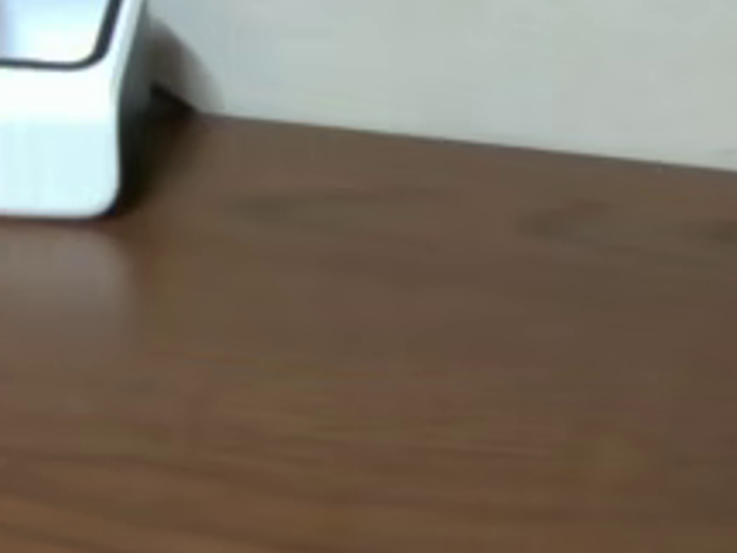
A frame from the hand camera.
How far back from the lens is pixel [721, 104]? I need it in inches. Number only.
22.6
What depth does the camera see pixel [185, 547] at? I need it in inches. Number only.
13.4
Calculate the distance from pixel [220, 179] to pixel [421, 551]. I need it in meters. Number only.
0.273
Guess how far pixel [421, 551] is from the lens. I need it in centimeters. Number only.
33.9
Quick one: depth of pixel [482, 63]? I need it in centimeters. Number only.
58.9
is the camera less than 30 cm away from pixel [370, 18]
No.
